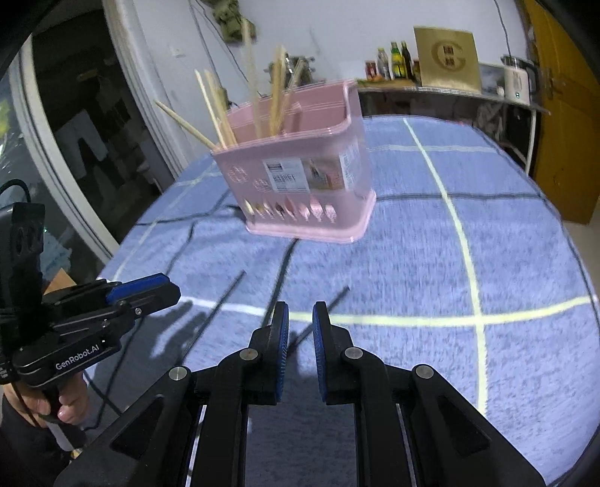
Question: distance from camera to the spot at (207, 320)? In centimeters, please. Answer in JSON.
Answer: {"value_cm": 20.0}

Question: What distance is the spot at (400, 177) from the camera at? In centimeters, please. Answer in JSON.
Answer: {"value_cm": 27.5}

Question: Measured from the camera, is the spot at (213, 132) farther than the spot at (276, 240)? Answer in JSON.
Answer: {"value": true}

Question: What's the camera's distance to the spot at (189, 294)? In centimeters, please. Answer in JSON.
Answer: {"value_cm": 23.1}

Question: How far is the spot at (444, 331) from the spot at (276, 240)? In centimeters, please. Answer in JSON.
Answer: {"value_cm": 18.6}

